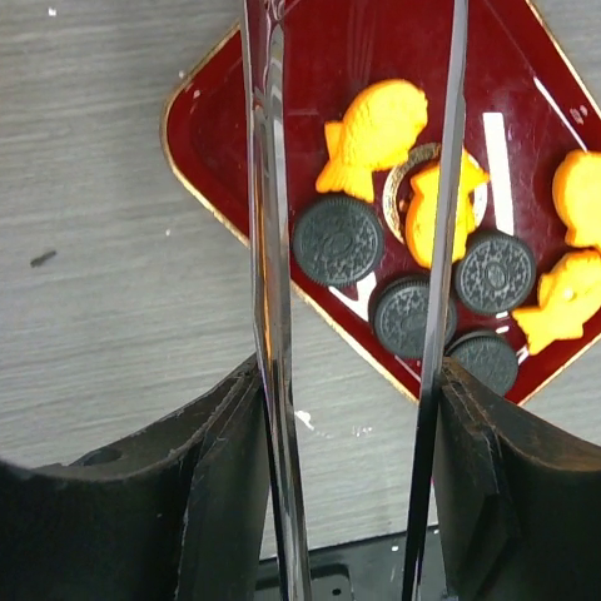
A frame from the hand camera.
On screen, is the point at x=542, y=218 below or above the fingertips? Above
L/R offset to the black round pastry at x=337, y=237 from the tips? 0.4 inches left
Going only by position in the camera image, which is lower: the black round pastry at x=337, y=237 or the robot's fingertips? The robot's fingertips
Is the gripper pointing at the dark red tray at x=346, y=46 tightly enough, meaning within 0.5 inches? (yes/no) No
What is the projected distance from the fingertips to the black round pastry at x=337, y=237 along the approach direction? 3.8 inches
